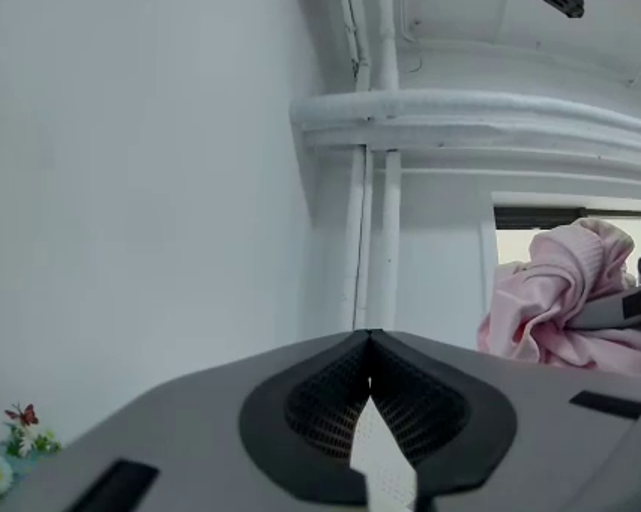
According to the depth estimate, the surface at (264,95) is 82.4cm from the camera.
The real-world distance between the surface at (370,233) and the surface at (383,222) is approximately 9.1cm.
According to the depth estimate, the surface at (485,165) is 115.5cm from the camera.
